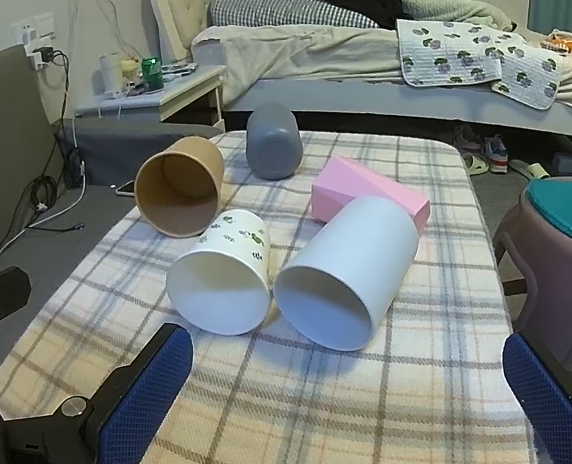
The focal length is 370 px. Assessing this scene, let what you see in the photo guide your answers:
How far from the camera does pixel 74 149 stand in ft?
3.016

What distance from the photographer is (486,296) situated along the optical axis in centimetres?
26.4

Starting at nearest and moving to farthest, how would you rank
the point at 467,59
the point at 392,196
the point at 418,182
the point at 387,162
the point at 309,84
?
the point at 392,196, the point at 418,182, the point at 387,162, the point at 467,59, the point at 309,84

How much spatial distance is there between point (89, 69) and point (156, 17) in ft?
1.357

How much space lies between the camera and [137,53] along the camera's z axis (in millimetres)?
1376

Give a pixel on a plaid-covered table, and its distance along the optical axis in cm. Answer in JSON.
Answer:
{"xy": [326, 432], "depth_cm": 19.4}

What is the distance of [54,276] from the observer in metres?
0.643

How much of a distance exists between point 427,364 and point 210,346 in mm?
151

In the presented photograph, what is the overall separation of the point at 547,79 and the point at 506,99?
0.652ft

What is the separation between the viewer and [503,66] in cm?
114.7

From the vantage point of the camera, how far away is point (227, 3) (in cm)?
152.9

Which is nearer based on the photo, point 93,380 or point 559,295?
point 93,380

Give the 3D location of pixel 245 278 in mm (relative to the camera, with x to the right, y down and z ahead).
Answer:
(-28, 32, 254)

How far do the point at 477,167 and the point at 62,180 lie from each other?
1.572 metres

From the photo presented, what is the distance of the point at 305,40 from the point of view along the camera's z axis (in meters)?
1.360

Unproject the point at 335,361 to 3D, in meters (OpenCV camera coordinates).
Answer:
(0.030, 0.086, 0.236)

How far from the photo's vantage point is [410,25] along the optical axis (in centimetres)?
128.3

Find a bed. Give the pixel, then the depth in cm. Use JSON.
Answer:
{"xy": [329, 96], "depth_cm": 142.1}

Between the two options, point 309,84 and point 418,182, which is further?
point 309,84
